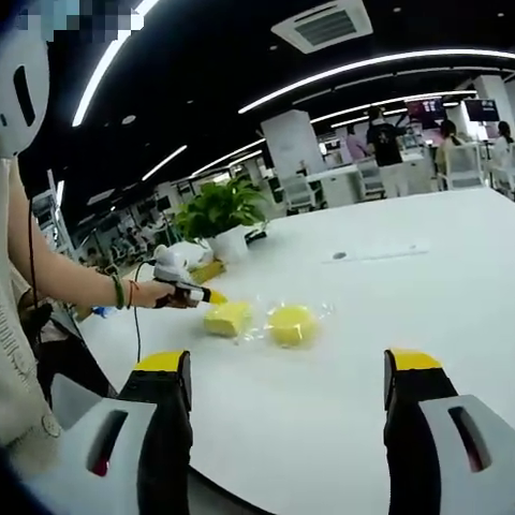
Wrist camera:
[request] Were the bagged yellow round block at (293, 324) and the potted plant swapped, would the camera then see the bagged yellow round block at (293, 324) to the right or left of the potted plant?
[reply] Left.
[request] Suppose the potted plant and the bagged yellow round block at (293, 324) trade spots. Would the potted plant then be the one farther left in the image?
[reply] No.
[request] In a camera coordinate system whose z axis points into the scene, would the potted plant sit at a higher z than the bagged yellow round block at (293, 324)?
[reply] Yes.
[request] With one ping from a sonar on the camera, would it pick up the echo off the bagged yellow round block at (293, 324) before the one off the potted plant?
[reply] Yes.
